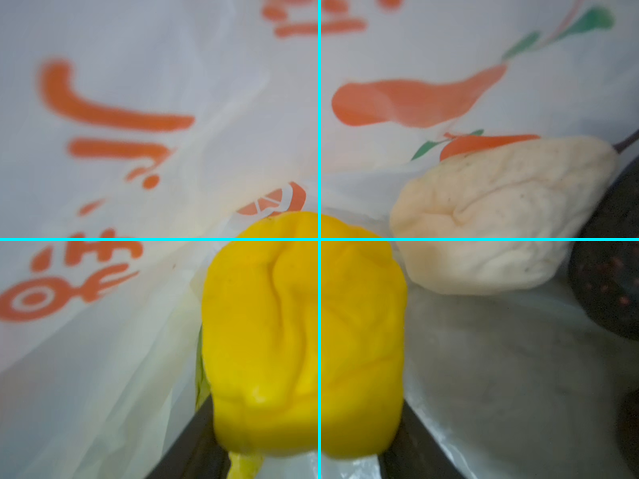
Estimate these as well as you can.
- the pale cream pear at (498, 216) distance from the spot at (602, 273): 40 mm
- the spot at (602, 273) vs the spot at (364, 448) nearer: The spot at (364, 448)
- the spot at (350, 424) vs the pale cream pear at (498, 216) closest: The spot at (350, 424)
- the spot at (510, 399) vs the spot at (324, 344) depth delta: 69 mm
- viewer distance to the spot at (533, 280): 117 mm
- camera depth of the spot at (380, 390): 67 mm
